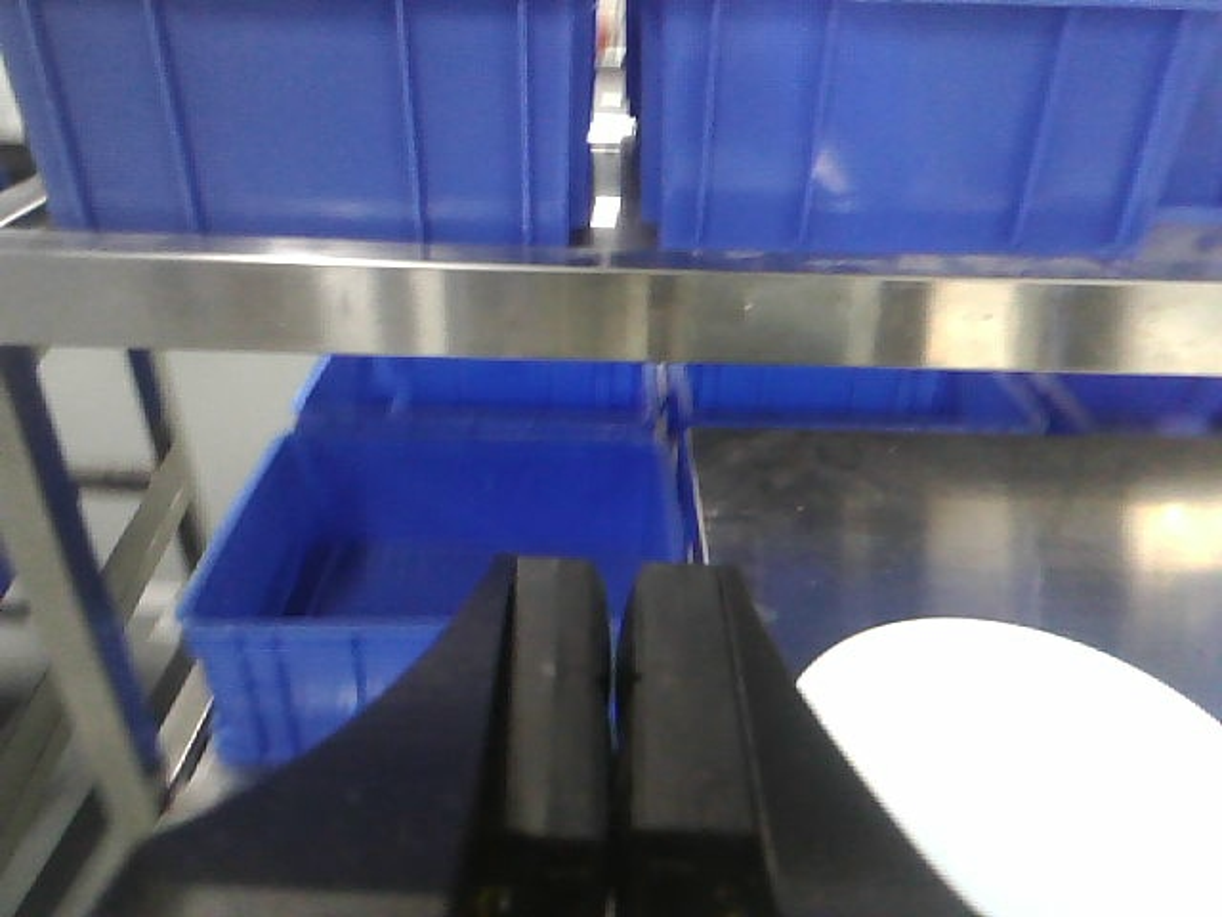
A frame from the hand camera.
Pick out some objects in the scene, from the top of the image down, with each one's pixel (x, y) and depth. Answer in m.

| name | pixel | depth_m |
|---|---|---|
| blue plastic crate | [466, 121] | 0.546 |
| blue plastic crate | [829, 127] | 0.552 |
| blue plastic crate | [346, 554] | 1.078 |
| metal shelf rack | [94, 759] | 0.743 |
| white plate | [1037, 772] | 0.356 |

